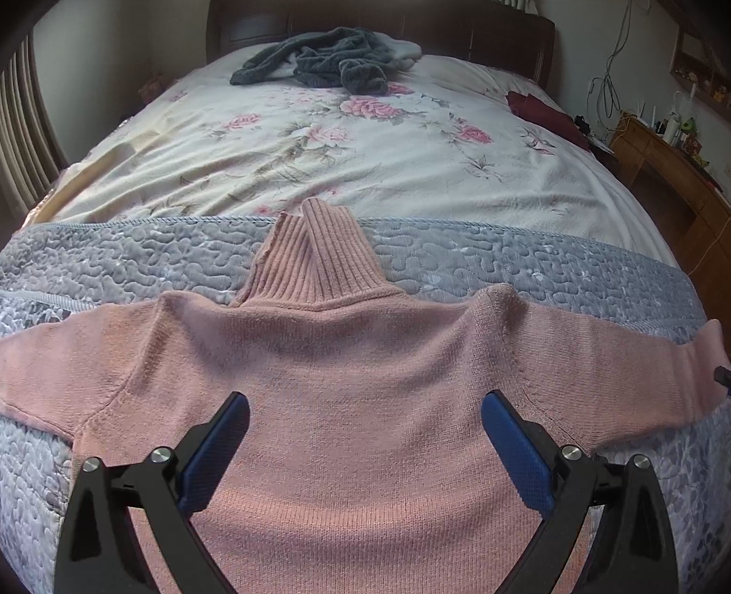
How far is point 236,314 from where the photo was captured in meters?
0.232

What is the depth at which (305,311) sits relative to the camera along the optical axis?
25.0cm

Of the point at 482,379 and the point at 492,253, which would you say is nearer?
the point at 482,379

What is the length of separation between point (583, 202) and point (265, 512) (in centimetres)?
67.2

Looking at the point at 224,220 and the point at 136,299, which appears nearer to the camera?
the point at 136,299

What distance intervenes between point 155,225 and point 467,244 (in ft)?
1.377

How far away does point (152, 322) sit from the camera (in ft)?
0.768

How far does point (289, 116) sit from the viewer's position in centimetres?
54.0

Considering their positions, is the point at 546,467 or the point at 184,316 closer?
the point at 546,467

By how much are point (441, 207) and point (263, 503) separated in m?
0.392

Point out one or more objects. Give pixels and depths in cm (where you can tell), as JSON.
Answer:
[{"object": "headboard", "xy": [379, 22]}, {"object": "dark grey garment", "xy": [328, 65], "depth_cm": 66.2}, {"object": "pink sweater", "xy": [365, 413], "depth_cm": 21.1}, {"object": "floral sheet", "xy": [342, 145], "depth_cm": 47.9}]

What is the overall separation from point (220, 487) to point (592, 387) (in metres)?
0.336

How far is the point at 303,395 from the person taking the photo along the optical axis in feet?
0.713

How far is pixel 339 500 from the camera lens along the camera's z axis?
16.6 centimetres

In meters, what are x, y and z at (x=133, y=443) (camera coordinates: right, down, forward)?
(-0.198, 0.122, 0.161)

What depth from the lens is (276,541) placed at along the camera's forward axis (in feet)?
0.450

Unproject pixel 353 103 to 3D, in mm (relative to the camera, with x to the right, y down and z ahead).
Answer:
(-30, -484, 601)

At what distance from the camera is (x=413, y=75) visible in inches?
32.37
